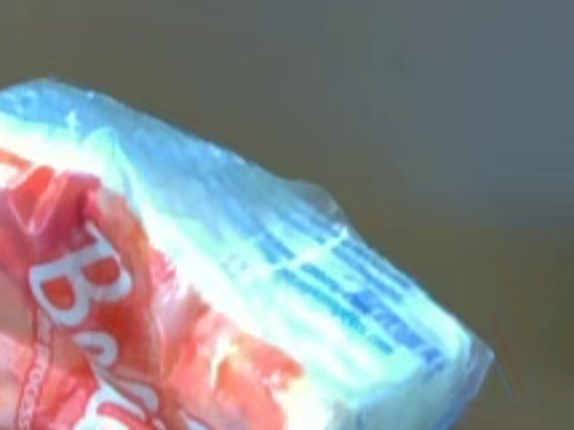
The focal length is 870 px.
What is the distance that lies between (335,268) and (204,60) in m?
0.159

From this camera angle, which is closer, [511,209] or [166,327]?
[166,327]

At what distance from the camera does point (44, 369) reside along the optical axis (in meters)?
0.110

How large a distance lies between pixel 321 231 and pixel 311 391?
2.2cm

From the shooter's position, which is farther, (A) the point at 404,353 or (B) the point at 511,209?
(B) the point at 511,209

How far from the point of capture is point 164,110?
257 mm

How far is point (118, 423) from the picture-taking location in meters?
0.106

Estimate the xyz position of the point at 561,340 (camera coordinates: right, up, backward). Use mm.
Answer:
(83, -38, -258)

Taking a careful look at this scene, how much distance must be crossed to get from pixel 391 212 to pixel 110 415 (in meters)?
0.152

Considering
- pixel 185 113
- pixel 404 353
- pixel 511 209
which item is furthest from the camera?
pixel 185 113

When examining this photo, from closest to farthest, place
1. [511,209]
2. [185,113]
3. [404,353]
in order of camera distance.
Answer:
[404,353], [511,209], [185,113]

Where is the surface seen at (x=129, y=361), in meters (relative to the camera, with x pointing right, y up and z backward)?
(-0.018, -0.016, -0.098)

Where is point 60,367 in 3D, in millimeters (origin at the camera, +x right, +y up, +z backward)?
(-28, -19, -108)

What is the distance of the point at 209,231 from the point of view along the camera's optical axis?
0.086 meters

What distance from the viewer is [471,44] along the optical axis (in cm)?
19.3

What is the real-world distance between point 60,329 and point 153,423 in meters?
0.016

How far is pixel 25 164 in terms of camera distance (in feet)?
0.308

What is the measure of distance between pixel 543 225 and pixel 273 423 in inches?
6.65

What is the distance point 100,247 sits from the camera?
94mm

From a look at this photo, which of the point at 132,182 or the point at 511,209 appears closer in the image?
the point at 132,182

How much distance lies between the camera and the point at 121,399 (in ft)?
0.340

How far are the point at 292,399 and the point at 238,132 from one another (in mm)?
184

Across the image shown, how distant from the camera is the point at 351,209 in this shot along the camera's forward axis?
0.254 metres
